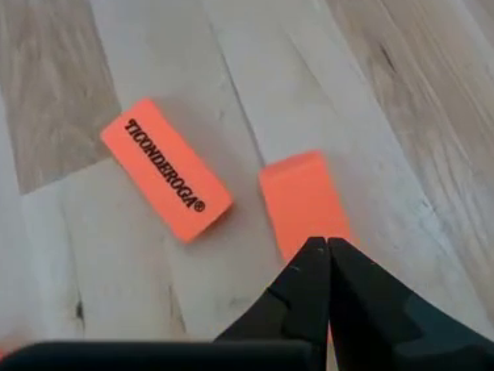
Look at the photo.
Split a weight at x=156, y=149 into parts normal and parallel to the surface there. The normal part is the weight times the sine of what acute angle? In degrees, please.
90
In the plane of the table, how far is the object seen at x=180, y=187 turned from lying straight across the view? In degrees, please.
51
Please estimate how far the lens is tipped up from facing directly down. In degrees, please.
21
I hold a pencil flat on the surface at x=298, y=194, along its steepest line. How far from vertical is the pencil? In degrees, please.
89
